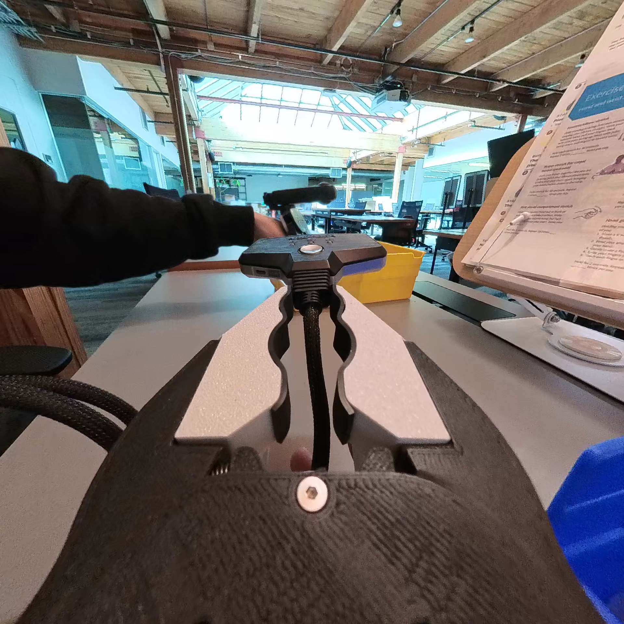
Q: What's the camera depth reading for pixel (282, 74)? Roughly is fine.
A: 439 centimeters
Q: how about pixel (247, 462), is it farther than 10 centimeters from the camera
Yes or no?
A: No
Q: Of pixel (470, 263) and pixel (472, 31), which one is farther from the camera?
A: Pixel (472, 31)
